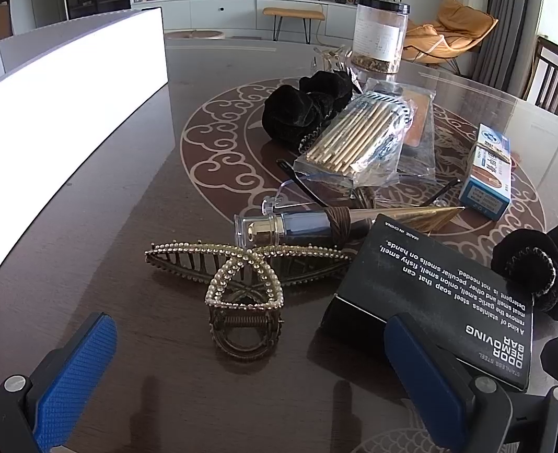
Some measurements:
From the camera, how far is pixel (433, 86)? Depth: 47.1 cm.
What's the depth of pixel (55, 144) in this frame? Depth: 19.2 cm.
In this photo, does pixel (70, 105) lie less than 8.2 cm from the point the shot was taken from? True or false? False
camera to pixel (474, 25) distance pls Roughly 156.4 cm from the viewpoint.
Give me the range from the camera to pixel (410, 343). Approximately 9.5 cm.
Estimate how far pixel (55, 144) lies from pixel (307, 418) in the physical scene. They're about 24.2 cm apart.
